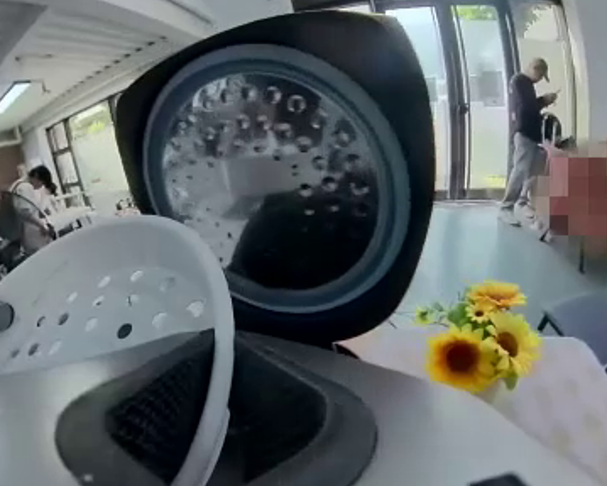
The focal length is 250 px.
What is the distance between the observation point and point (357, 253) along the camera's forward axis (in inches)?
8.11

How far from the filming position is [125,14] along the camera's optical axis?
1223 millimetres

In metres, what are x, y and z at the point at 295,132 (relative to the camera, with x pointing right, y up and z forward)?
(-0.003, 0.076, 0.171)

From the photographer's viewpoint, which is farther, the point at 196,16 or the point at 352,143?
the point at 196,16

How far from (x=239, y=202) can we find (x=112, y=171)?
4.923 m

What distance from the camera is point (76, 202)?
3920mm

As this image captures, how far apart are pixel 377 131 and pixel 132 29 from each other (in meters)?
3.340

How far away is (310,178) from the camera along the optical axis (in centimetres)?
18.7

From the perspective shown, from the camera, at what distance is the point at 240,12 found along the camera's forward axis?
2.204m

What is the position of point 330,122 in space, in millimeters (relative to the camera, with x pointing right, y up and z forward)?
(20, 77, 160)

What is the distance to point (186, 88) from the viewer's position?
15.8 centimetres

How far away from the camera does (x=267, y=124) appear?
0.170m

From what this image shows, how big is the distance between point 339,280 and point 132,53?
405.7cm

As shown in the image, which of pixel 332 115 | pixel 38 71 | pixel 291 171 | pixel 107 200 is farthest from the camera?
pixel 107 200

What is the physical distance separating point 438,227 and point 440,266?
2.325 feet

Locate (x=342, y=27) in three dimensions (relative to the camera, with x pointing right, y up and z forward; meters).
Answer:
(0.029, 0.117, 0.118)

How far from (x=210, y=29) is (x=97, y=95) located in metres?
2.377

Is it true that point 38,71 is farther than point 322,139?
Yes

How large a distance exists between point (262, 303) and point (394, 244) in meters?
0.140

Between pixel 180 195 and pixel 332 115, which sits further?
pixel 180 195

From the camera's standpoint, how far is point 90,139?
133.58 inches

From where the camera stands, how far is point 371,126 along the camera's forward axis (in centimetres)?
15.0

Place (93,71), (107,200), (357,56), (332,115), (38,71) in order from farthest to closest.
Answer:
1. (107,200)
2. (93,71)
3. (38,71)
4. (332,115)
5. (357,56)
